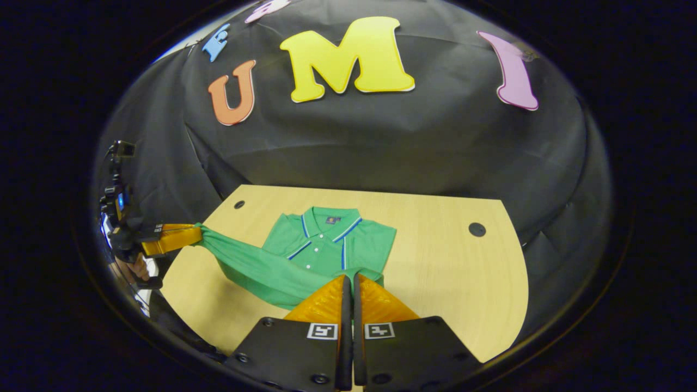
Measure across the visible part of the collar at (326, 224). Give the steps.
True size ≈ 15.7 cm
Opposite edges: (302, 223), (355, 226)
Size in pixels = √((355 − 302)² + (226 − 223)²) = 53 px
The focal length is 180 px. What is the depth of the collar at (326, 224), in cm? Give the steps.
Depth = focal length × true size / size in pixels = 180 × 15.7 / 53 = 53.3 cm
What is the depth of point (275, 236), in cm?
47.1
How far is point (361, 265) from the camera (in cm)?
36.8
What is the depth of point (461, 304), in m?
0.24
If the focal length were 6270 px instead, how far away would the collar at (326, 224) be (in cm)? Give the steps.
Depth = focal length × true size / size in pixels = 6270 × 15.7 / 53 = 1857.3 cm
